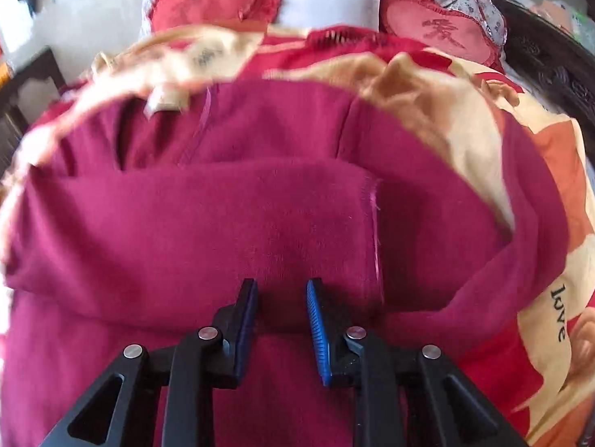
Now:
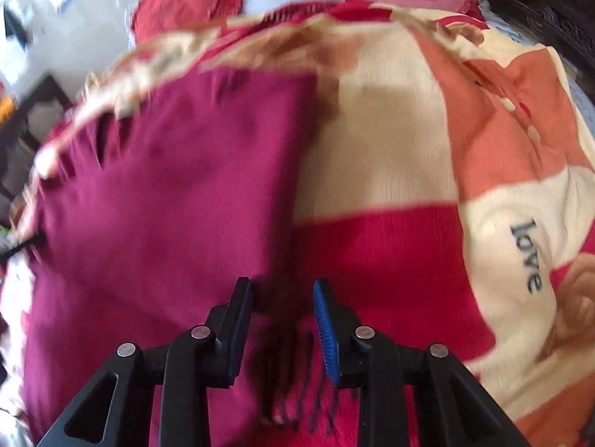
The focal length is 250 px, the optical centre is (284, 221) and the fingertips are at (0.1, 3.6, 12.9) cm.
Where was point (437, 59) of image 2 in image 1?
[505, 127]
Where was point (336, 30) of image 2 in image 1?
[420, 75]
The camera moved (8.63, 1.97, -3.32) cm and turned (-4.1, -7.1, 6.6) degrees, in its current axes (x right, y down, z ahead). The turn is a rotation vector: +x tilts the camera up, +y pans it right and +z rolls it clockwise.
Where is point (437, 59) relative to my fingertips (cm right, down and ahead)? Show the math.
Same point in image 1: (505, 127)
Lens distortion: too large to triangulate
Depth by eye ~ 16.3 cm
Right of the camera ~ 14.1 cm
Down from the camera ~ -15.0 cm
Offset = (right, down, depth) - fingertips = (14.1, -15.0, 16.3) - (0.1, 3.6, 12.9) = (14.0, -18.6, 3.4) cm
Between the fingers? no
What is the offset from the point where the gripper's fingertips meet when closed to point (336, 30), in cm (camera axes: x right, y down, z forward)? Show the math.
Same point in image 1: (420, 75)
Lens distortion: too large to triangulate
Depth by eye ~ 19.9 cm
Right of the camera ~ 5.3 cm
Down from the camera ~ -19.7 cm
Offset = (right, down, depth) - fingertips = (5.3, -19.7, 19.9) - (0.1, 3.6, 12.9) = (5.2, -23.3, 7.0) cm
Between the fingers? no
